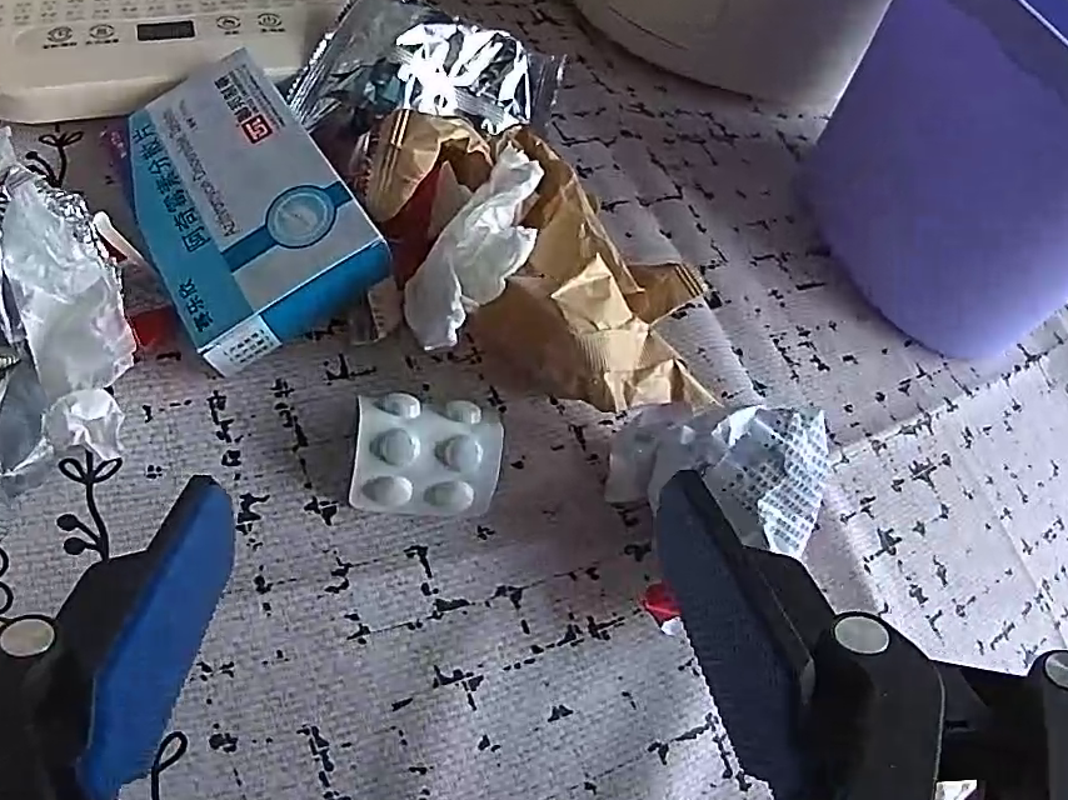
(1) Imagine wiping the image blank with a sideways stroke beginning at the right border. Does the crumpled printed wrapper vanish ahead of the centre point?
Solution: yes
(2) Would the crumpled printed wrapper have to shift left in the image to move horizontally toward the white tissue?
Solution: yes
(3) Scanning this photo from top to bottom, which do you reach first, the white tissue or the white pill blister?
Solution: the white tissue
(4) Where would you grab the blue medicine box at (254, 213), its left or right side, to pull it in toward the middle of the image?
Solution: right
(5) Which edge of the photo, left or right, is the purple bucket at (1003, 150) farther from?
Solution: left
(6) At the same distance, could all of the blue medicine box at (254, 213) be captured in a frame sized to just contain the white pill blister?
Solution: no
